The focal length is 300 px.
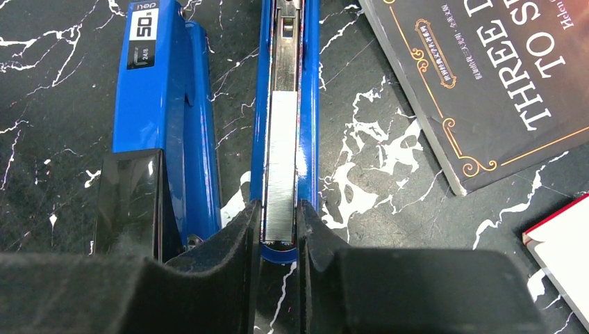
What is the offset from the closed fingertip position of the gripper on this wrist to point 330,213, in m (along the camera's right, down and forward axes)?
(0.027, 0.006, 0.013)

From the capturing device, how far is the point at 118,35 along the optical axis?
18.1 cm

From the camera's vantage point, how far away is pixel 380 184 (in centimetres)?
16.2

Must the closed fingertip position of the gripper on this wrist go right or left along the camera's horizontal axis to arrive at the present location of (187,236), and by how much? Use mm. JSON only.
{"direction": "left", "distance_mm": 42}

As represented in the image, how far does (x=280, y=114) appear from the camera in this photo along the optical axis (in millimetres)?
139

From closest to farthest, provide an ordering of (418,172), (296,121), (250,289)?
(250,289), (296,121), (418,172)

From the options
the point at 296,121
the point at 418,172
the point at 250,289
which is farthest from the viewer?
the point at 418,172

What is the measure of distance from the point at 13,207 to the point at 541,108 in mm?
297

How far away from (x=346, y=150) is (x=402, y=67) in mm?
52

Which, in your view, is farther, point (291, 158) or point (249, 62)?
point (249, 62)

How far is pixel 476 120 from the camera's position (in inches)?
5.99

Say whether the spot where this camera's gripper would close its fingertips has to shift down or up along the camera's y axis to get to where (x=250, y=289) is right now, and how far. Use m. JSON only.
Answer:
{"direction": "down", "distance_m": 0.029}

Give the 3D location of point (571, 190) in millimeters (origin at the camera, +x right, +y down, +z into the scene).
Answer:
(143, 10, 155)

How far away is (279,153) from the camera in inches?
5.39

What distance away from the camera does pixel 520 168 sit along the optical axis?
0.149 m

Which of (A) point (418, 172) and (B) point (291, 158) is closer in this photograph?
(B) point (291, 158)

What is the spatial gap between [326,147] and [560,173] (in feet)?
0.402

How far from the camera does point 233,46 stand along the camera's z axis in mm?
175

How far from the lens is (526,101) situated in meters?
0.151

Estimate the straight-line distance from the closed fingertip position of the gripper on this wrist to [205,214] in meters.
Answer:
0.041

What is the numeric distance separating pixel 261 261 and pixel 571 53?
0.192 metres

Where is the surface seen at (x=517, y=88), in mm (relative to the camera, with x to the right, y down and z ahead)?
(113, -42, 152)

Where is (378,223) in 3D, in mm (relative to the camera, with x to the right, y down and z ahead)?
(44, 28, 160)

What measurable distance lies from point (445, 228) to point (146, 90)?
16.0 cm

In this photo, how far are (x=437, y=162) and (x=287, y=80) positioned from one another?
91mm

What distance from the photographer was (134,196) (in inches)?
4.48

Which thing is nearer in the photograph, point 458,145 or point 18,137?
point 458,145
